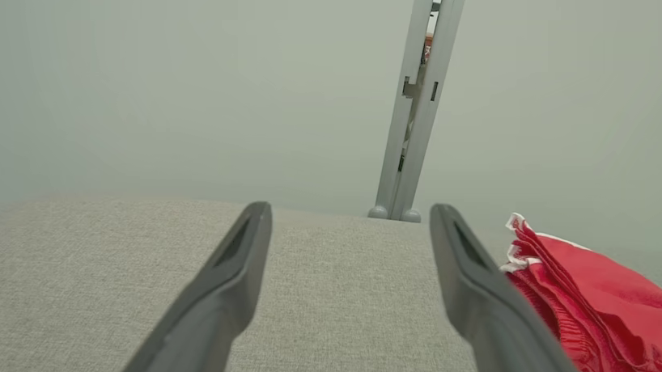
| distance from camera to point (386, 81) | 72 cm |
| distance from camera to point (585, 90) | 73 cm |
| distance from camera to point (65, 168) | 77 cm |
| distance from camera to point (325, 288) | 33 cm |
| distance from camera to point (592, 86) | 73 cm |
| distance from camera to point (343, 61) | 70 cm |
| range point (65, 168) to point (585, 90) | 101 cm |
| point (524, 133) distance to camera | 76 cm |
